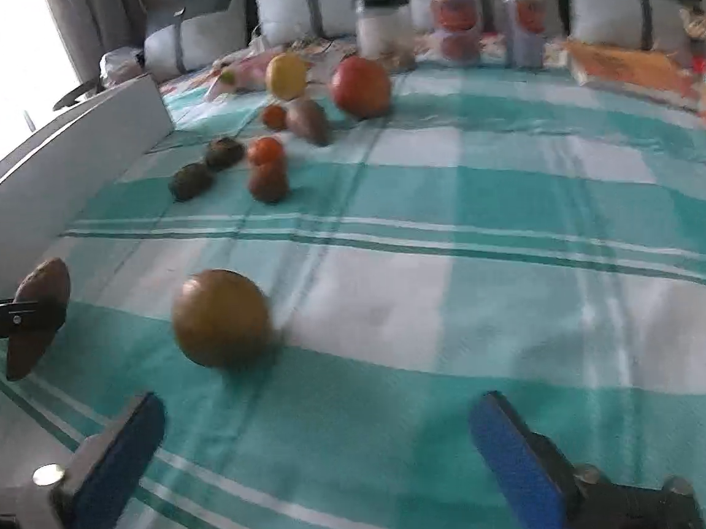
**I need to know which is nearer the camera, the teal-and-white checked cloth or the brown-green fruit near (219,314).**
the brown-green fruit

**Test: the brown-green fruit near (219,314) width greater than 7 cm?**
no

